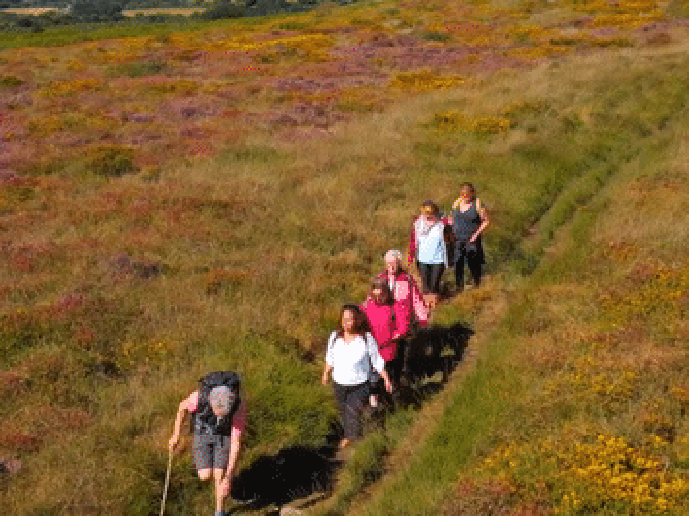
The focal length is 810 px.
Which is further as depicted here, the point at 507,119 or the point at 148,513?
the point at 507,119

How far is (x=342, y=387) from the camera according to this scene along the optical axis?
983cm

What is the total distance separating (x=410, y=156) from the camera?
70.9ft

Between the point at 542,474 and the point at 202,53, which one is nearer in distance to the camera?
the point at 542,474

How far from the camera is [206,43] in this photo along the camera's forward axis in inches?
1958

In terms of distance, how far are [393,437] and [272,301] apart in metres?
4.05

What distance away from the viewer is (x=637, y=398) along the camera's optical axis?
376 inches

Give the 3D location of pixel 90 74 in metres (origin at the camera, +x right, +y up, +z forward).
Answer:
(-12.42, 8.98, 39.77)

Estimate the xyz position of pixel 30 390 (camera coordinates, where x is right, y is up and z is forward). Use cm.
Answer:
(-407, -172, 1061)

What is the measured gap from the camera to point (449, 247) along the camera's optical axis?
1356 cm

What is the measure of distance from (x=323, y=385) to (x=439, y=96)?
19103mm

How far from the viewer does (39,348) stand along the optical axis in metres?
11.6

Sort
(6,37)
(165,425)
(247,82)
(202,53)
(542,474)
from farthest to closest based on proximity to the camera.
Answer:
(6,37), (202,53), (247,82), (165,425), (542,474)

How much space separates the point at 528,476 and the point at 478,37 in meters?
37.0

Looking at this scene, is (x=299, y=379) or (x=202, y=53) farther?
(x=202, y=53)

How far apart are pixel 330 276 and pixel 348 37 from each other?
111ft

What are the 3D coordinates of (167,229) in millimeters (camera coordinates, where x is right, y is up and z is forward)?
(-3598, 577, 16614)

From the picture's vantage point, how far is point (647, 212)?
16.2 metres

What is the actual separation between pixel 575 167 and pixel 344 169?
5970 millimetres

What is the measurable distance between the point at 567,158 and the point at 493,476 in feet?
47.7

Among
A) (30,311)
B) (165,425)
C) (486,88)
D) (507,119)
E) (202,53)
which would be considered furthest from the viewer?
(202,53)

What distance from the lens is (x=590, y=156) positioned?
2164 cm

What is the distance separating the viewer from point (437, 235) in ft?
43.3
